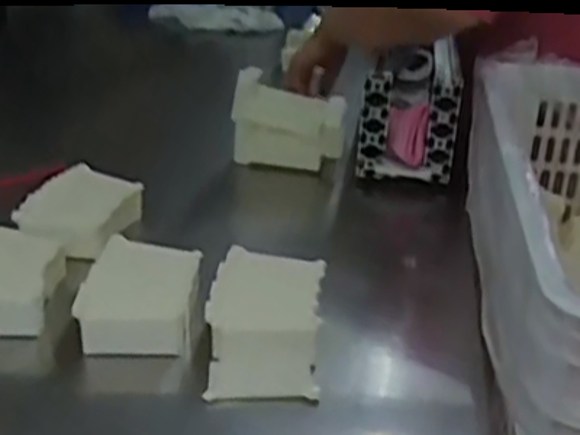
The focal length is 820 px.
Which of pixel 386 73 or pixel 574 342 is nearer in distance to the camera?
pixel 574 342

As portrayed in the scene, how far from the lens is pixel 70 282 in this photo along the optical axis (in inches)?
27.76

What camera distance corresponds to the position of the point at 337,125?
91.1 centimetres

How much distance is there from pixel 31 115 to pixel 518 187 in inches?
31.31

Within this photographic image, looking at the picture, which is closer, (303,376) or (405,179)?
(303,376)

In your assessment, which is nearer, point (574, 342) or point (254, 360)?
point (574, 342)

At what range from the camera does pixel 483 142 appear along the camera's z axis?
0.813 metres

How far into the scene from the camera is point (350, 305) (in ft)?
3.081

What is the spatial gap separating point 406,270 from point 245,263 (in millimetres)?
316

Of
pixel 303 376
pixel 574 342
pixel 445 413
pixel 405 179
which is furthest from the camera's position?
pixel 445 413

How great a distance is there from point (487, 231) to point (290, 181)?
0.320 meters

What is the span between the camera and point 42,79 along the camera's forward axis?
1128 mm

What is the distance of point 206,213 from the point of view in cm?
96.3

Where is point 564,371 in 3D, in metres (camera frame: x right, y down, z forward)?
(0.151, 0.085, 0.446)

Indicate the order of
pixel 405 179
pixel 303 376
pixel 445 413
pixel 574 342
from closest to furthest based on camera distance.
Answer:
pixel 574 342 < pixel 303 376 < pixel 405 179 < pixel 445 413

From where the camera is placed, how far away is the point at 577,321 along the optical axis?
1.414 ft

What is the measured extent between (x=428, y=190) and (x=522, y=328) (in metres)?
0.459

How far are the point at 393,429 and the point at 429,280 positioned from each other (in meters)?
0.593

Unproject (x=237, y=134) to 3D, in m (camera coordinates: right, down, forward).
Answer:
(-0.060, -0.095, 0.936)

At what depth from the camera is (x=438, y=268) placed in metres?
0.877

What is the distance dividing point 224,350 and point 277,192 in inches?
14.47

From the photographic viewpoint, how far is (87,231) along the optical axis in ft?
2.335

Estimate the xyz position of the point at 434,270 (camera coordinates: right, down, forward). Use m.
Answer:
(0.156, 0.057, 0.880)
